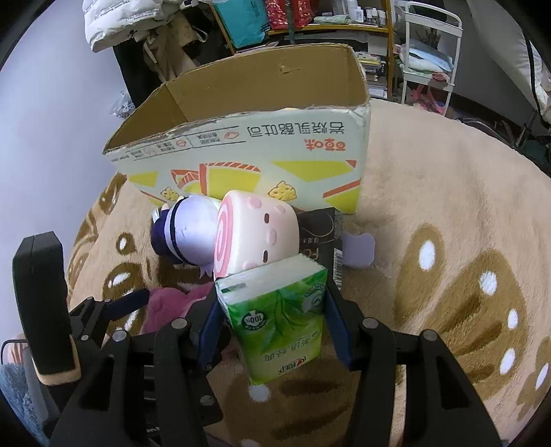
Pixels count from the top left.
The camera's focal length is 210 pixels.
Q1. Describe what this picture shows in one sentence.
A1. A black gripper holds a green and white pack in front of some other items and an open cardboard box on a tan spotted blanket.

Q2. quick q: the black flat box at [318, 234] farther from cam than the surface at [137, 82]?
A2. Nope.

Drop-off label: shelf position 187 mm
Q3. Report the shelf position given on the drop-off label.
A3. The shelf position is 187 mm.

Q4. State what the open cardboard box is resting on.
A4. The open cardboard box is resting on a tan blanket with pale spots.

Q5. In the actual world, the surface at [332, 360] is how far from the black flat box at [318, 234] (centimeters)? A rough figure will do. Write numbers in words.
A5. Ten centimetres.

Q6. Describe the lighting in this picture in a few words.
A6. Bright and fairly even.

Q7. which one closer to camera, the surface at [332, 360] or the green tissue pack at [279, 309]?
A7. The green tissue pack at [279, 309].

